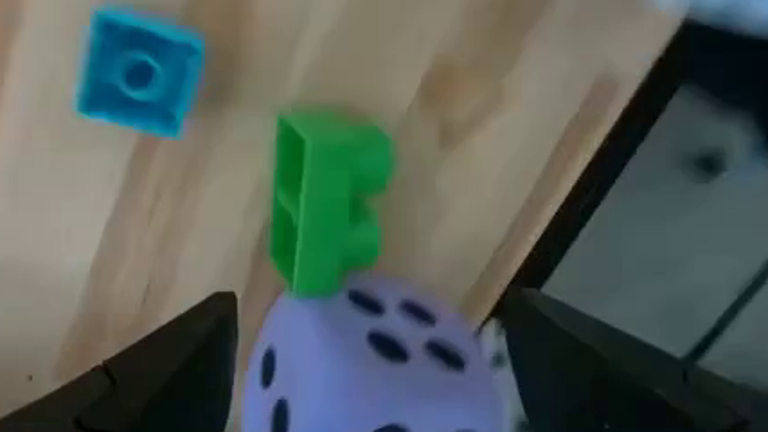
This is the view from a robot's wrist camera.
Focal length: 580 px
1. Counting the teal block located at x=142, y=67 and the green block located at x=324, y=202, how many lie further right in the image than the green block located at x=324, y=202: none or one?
none
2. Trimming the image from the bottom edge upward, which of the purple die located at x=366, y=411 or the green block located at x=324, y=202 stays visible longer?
the green block
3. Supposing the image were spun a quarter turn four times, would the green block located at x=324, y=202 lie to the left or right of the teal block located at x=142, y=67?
right
